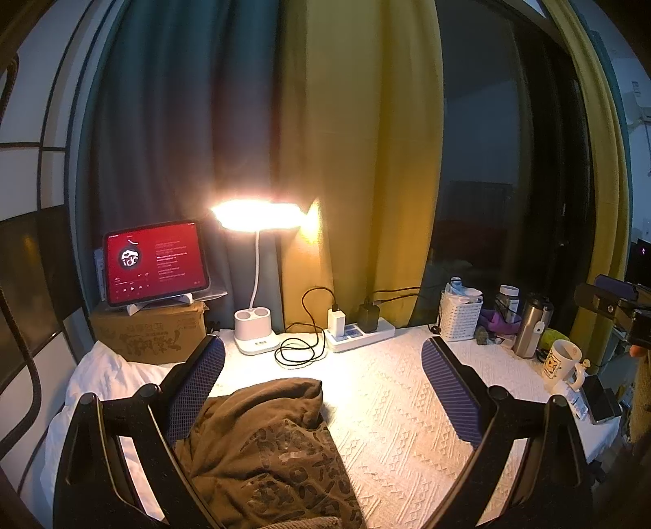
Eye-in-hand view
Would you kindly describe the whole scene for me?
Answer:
A white textured cloth covers a surface beside a window with blue and yellow curtains. A brown garment lies at the front, with a cardboard box, a screen, a lamp and a power strip behind it. Containers, a metallic flask and a mug are gathered on the right.
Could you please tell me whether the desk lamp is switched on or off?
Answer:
The desk lamp is switched on.
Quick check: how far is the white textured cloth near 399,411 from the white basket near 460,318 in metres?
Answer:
0.320
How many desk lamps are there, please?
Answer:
There is one desk lamp.
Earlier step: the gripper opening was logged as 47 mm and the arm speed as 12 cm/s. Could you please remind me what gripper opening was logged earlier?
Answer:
The gripper opening was logged as 47 mm.
